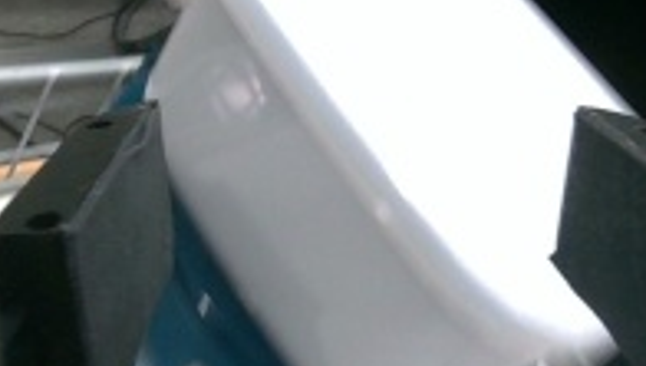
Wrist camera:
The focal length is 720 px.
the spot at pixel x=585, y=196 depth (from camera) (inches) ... 4.2
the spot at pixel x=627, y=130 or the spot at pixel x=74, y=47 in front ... spot at pixel x=627, y=130
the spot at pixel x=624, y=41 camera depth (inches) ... 48.5
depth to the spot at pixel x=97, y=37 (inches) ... 66.8
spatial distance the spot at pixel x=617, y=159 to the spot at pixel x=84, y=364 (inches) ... 2.9
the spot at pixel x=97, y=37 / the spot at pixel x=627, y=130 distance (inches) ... 68.2
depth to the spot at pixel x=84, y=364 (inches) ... 3.1
